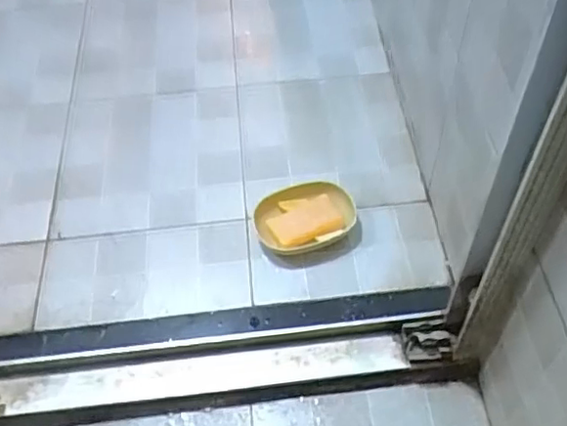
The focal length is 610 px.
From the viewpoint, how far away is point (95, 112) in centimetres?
112.1

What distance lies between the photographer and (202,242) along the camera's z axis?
0.898 m

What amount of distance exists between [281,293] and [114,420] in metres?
0.268

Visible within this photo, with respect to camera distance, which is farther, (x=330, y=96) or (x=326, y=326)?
(x=330, y=96)

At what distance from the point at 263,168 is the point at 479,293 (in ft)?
2.017

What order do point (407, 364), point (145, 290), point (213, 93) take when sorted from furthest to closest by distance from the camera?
point (213, 93) > point (145, 290) > point (407, 364)

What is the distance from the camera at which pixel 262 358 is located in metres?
0.797

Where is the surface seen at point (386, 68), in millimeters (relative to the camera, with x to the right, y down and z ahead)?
(191, -266, 1122)

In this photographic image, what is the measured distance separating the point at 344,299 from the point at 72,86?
0.622 meters

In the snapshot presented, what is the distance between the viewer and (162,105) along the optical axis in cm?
112.5

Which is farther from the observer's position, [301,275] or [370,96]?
[370,96]

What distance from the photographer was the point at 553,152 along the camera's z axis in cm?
47.3

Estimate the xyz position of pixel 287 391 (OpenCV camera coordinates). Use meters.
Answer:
(0.006, 0.230, 0.785)

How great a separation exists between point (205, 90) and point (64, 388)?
1.871ft

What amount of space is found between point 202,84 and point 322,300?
1.617 ft

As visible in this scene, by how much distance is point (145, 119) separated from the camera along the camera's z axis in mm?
1121

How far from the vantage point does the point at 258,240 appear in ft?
2.920

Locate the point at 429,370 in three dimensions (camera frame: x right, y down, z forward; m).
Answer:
(0.189, 0.204, 0.779)

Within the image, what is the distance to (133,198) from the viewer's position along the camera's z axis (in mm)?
973

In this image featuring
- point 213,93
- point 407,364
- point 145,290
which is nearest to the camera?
point 407,364

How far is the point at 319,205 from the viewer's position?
0.911 m

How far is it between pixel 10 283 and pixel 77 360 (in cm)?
17.7

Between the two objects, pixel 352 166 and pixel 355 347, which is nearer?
pixel 355 347
